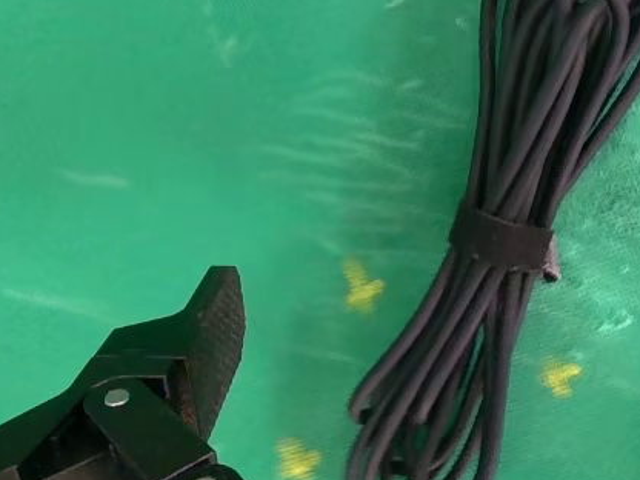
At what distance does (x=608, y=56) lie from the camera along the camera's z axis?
0.146 m

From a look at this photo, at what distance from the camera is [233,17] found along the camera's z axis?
0.611 ft

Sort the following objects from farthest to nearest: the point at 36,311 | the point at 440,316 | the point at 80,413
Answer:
the point at 36,311, the point at 440,316, the point at 80,413

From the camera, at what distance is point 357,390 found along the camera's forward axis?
17.3 cm

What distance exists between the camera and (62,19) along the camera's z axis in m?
0.197

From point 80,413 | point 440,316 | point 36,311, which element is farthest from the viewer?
point 36,311

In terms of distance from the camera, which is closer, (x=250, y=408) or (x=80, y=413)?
(x=80, y=413)

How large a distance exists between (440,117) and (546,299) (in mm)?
58

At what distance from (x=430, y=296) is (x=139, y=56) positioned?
104mm

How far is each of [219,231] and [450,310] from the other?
0.243ft

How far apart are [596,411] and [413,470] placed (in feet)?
0.185

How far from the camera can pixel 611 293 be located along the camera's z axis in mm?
177

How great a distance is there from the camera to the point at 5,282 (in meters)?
0.215

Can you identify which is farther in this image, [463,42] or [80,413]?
[463,42]

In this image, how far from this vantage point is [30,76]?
202 millimetres

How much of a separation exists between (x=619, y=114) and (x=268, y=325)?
11.3cm

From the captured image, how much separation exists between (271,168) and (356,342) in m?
0.055

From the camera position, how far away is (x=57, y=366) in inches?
8.52

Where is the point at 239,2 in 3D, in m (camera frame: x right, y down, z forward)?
(-0.021, -0.064, 0.185)

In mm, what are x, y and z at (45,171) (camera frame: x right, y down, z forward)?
(-78, -20, 206)

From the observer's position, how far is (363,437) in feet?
0.570

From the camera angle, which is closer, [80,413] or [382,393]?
[80,413]

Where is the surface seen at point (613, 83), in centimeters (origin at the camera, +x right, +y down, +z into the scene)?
(6.8, -3.7, 14.8)
